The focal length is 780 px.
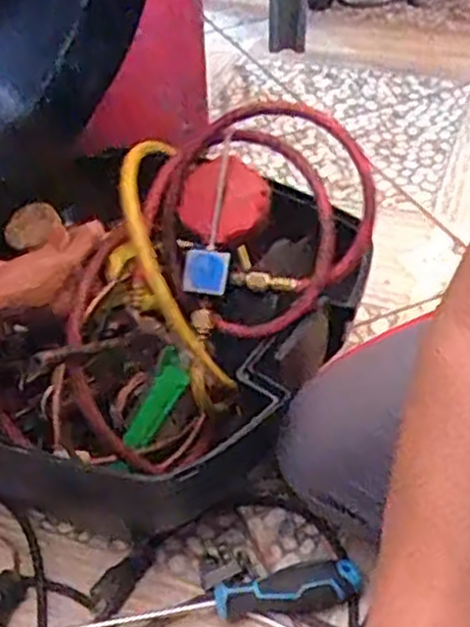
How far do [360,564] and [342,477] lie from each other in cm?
11.3

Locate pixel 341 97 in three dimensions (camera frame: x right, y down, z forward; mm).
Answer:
(164, -335, 1231)

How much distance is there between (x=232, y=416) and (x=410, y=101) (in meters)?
0.73

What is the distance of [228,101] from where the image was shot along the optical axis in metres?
1.25

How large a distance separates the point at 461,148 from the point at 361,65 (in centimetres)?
29.0

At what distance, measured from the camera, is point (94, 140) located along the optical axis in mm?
854

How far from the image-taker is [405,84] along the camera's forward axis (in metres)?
1.25

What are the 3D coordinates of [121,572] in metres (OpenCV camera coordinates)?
(-0.092, 0.211, 0.628)

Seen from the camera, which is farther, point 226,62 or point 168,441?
point 226,62

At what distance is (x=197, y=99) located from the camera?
972mm

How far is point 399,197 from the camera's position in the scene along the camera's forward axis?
104.4cm

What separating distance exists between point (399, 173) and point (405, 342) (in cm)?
55.5

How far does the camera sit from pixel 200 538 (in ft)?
2.16

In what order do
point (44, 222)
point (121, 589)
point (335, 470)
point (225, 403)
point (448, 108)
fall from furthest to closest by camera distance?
point (448, 108)
point (44, 222)
point (225, 403)
point (121, 589)
point (335, 470)

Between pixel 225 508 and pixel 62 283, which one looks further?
pixel 225 508

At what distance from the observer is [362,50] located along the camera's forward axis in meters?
1.35

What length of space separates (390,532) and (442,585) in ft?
0.12

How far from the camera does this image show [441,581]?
1.166 ft

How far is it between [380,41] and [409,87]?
0.547 ft

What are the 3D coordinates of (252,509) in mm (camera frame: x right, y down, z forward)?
(15, 170, 677)

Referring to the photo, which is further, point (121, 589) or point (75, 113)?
point (75, 113)

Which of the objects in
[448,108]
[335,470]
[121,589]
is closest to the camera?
[335,470]

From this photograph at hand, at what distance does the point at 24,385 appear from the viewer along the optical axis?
708mm
